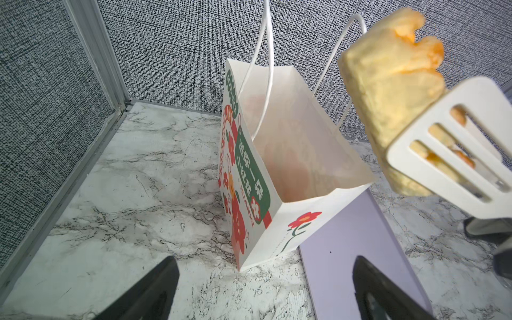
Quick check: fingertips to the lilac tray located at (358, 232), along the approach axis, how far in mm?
Counting only the direction the gripper points, the lilac tray located at (358, 232) is ahead of the jaw tips by 254 mm.
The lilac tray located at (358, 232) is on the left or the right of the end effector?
In the photo, the lilac tray located at (358, 232) is found to the right of the gripper.
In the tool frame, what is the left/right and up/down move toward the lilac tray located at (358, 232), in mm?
In the tool frame, pointing the fingers straight at the lilac tray located at (358, 232) calls for a shift of 235 mm to the right and 250 mm down.
